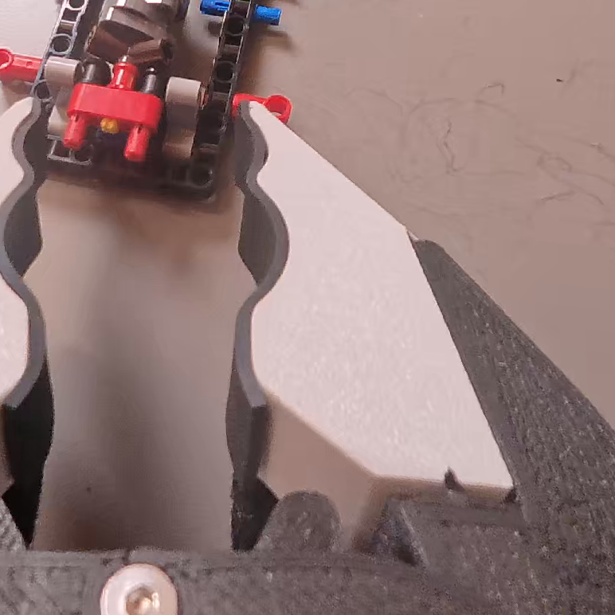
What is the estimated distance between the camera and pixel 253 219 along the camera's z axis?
105mm

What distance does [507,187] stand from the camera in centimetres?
18.6

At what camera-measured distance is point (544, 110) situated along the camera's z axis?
0.631ft

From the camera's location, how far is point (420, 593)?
0.061 meters

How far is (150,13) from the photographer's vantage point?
14.6cm

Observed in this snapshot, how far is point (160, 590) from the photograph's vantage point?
0.057m
